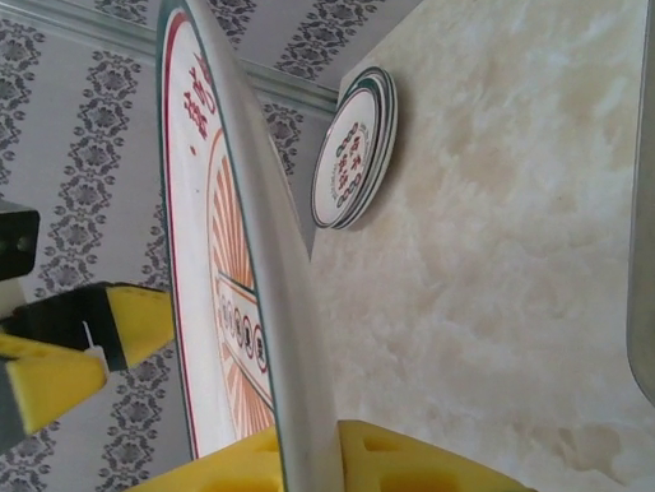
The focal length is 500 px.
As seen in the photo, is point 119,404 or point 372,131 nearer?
point 372,131

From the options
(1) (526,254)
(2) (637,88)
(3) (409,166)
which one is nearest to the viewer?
(2) (637,88)

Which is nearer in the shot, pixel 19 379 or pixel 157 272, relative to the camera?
pixel 19 379

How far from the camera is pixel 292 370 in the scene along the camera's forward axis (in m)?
0.060

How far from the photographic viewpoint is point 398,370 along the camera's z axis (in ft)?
1.526

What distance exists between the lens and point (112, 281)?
724 mm

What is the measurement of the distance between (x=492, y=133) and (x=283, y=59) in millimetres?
456

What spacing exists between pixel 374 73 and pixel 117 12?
396mm

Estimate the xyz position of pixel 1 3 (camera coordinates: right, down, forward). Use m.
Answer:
(-0.451, -0.336, 0.680)

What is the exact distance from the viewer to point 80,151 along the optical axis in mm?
719

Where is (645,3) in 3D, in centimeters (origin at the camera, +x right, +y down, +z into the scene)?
(18.6, -14.2, 29.8)

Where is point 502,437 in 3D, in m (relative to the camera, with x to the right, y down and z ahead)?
(0.115, 0.126, 0.327)

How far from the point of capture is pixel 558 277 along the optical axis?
0.314 m

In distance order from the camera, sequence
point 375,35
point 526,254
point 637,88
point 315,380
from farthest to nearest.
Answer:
point 375,35 → point 526,254 → point 637,88 → point 315,380

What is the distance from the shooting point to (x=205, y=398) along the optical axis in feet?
0.632

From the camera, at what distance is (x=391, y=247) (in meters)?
0.530

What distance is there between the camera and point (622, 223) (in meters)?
0.281

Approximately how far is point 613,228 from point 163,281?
0.622 meters

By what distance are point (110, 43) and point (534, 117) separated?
633 millimetres

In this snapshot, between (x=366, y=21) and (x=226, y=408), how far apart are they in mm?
590

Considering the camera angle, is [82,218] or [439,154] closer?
[439,154]

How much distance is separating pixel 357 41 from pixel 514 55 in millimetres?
336

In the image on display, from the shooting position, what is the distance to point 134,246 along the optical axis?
2.422 ft
